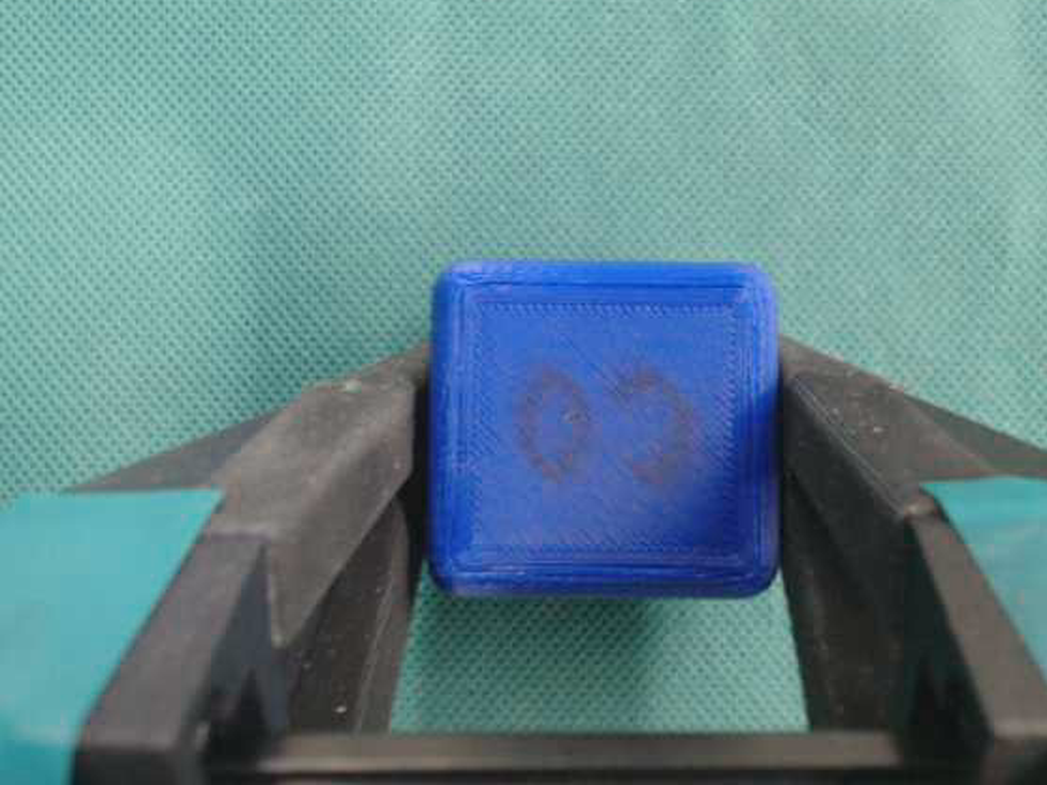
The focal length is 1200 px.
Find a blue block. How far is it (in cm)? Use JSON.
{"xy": [605, 464], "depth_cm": 13.2}
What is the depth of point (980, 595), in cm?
8.8
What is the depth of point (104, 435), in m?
0.165
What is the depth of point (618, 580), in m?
0.131
